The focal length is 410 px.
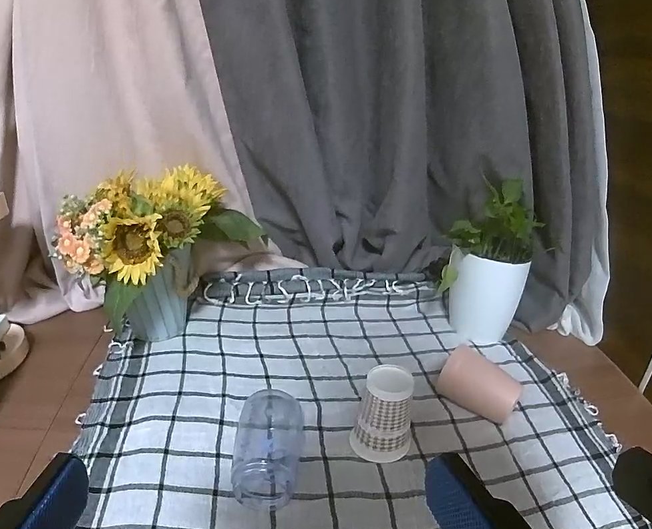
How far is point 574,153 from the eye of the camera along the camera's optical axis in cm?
60.6

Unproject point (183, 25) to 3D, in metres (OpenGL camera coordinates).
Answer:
(-0.220, 0.430, -0.598)

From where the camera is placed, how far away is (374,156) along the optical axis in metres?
0.71

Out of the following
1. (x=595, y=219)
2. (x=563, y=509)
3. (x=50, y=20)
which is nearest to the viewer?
(x=563, y=509)

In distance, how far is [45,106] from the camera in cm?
53.7

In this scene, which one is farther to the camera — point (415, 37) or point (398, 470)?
point (415, 37)

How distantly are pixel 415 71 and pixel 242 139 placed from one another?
325mm

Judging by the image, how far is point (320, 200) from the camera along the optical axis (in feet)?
2.36

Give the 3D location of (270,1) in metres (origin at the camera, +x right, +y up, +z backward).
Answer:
(-0.064, 0.417, -0.544)

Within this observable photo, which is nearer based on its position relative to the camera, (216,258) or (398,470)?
(398,470)

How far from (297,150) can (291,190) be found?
0.08m

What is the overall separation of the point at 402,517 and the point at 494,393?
0.659 feet

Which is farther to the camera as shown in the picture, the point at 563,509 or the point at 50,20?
the point at 50,20

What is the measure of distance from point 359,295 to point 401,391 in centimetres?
38.9

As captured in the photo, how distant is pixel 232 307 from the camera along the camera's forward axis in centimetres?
73.4

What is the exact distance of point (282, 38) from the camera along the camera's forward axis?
1.885ft

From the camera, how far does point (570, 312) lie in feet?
2.34

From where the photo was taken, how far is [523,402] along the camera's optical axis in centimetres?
51.7

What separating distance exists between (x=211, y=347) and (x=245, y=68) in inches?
18.43

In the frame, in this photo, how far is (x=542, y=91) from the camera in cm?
58.8

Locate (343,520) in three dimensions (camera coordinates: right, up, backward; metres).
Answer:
(0.025, -0.242, -0.339)

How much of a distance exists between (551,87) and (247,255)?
642mm

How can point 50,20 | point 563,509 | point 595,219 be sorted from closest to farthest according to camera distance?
point 563,509, point 50,20, point 595,219
